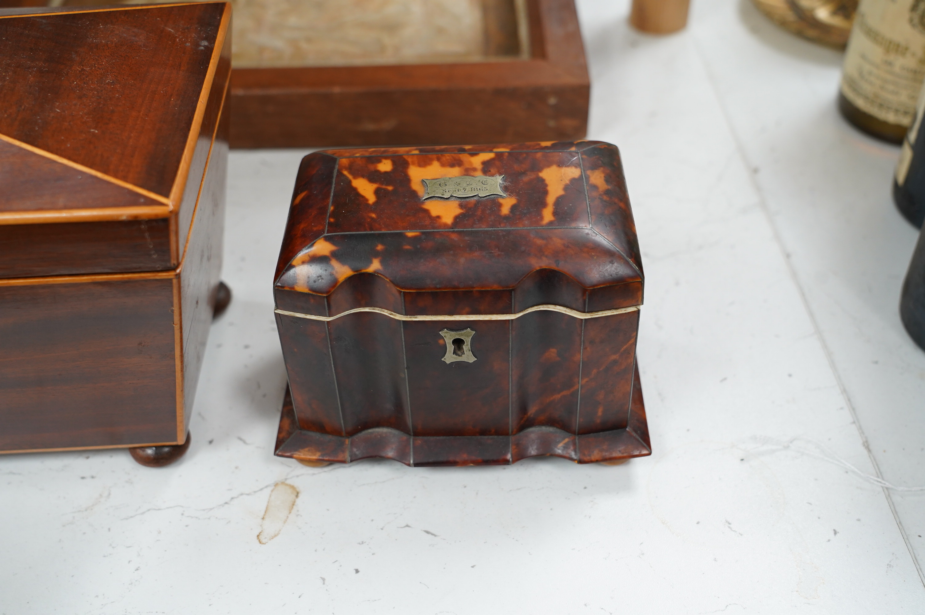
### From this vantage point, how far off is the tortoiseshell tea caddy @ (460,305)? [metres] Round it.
It's about 0.62 metres away.

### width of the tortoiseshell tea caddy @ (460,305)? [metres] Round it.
Somewhere near 0.18 metres.

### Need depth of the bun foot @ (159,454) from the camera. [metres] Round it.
Roughly 0.68 metres from the viewpoint.

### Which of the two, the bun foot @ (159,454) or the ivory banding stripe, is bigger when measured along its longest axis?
The ivory banding stripe is the larger one.

